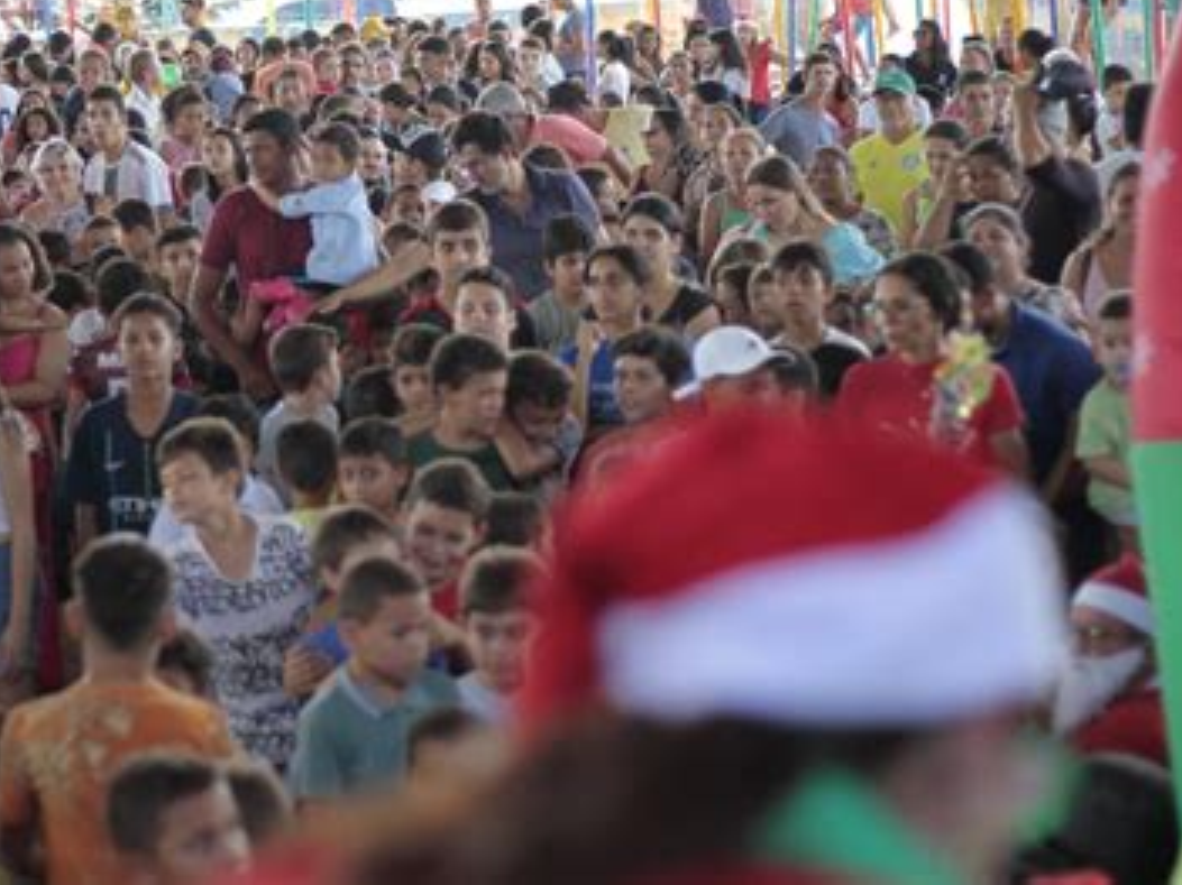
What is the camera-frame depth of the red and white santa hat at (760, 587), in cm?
310.5
